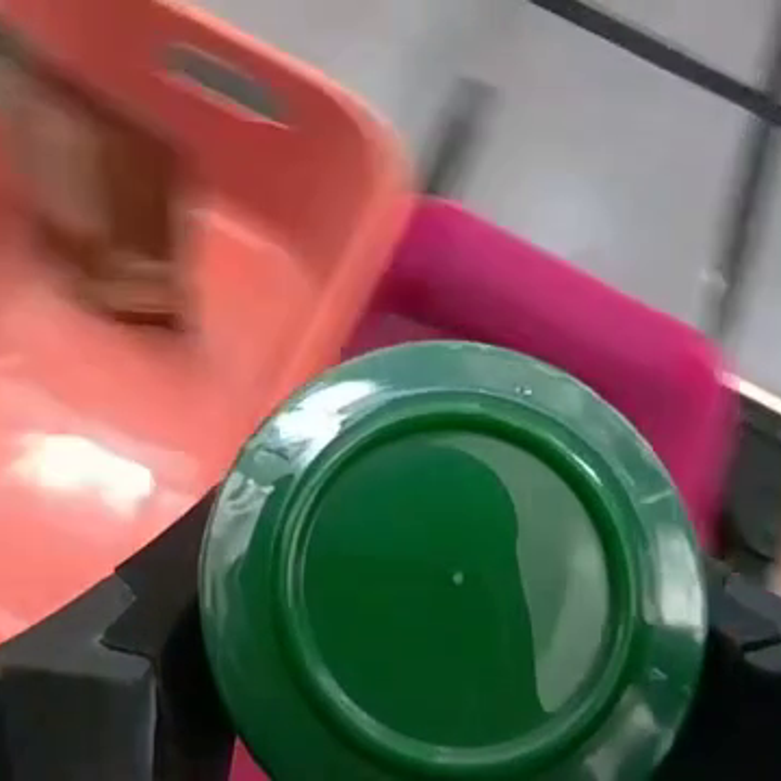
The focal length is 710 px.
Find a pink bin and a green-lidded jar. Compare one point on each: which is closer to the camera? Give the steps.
Pink bin: pixel (582, 326), depth ≈ 24.3 cm
Green-lidded jar: pixel (454, 558), depth ≈ 6.5 cm
Comparison: 6.5 < 24.3
Closer to the camera: green-lidded jar
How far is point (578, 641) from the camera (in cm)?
6.3
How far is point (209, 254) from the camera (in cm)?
28.4
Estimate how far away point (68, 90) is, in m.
0.185
